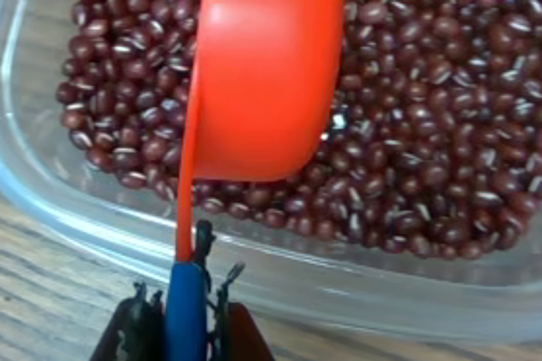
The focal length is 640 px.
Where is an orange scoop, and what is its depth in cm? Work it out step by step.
Location: (271, 0)
Edge pixels: (192, 82), (330, 99)
Span in the image = √((330 − 192)² + (99 − 82)²) = 139 px
True span ≈ 2.9 cm
Distance from the camera = focal length × true span ÷ span in the image = 640 × 2.9 ÷ 139 = 13.4 cm
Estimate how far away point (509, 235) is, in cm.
16.0
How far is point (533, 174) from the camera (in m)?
0.165
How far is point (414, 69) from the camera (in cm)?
18.1
